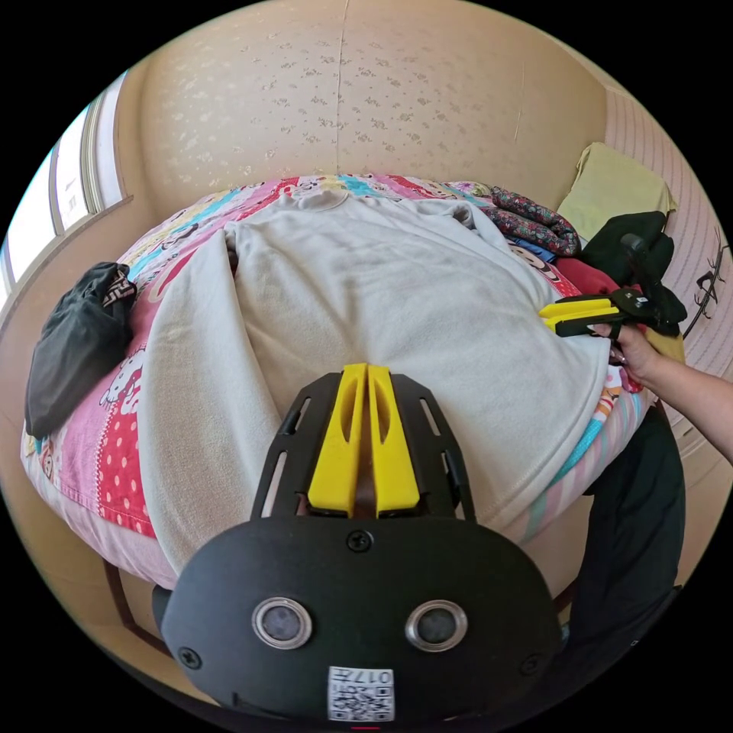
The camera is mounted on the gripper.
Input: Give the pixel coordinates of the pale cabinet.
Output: not in the image
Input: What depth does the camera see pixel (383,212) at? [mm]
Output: 408
